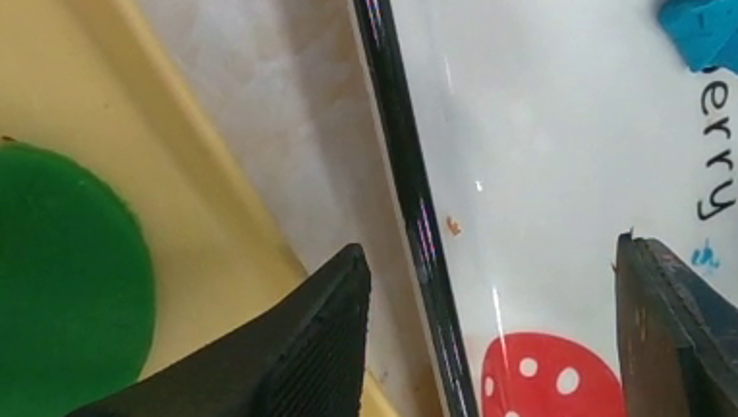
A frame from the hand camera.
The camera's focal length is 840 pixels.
depth check: the point at (653, 209) beyond the glossy strawberry-printed tray at pixel (522, 37)?
A: No B: Yes
-> B
Let me check the distance from the point at (733, 398) to the glossy strawberry-printed tray at pixel (522, 37).
A: 6.3 cm B: 3.5 cm C: 11.4 cm
-> C
Between the point at (518, 157) and the point at (733, 398), which is at greater depth?
A: the point at (518, 157) B: the point at (733, 398)
-> A
